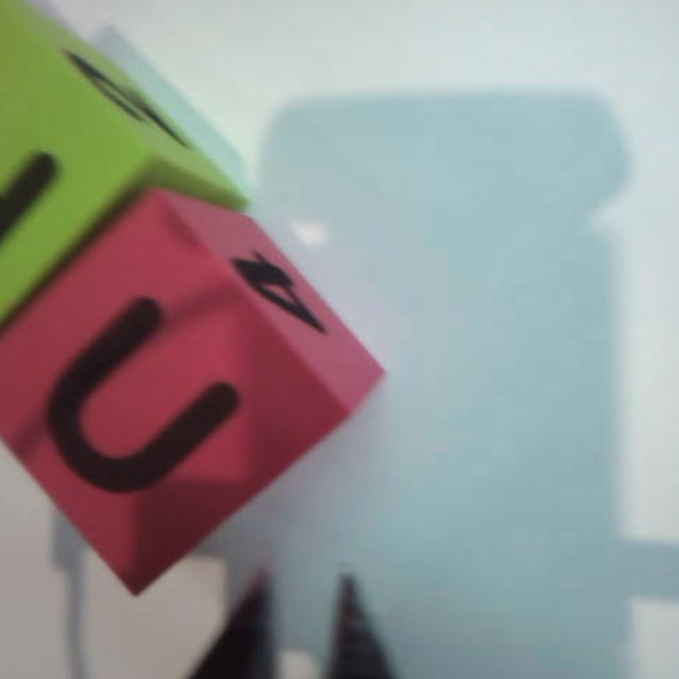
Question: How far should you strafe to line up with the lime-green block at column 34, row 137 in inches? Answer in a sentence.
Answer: The lateral offset of the lime-green block at column 34, row 137 from the gripper fingertips is 1.9 in left.

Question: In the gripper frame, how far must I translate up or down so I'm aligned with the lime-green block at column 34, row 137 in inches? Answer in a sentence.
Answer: In the gripper's frame, the lime-green block at column 34, row 137 sits relative to its pointing line, up or down, at 2.1 in up.

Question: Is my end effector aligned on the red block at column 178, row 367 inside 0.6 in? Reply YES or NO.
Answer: NO

